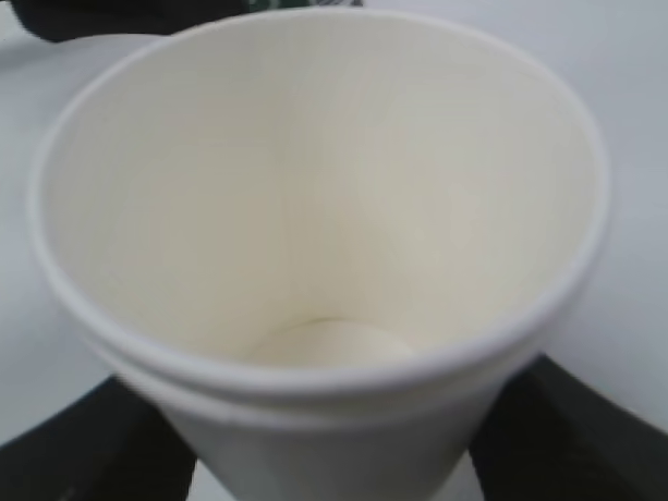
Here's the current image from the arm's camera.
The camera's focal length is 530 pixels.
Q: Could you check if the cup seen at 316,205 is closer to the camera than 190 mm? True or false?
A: true
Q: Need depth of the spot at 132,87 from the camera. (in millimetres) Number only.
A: 86
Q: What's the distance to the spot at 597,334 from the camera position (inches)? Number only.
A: 6.8
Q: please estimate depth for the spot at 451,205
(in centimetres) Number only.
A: 10.9
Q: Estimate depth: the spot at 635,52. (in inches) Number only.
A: 12.3
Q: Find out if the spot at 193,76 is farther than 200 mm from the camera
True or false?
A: false
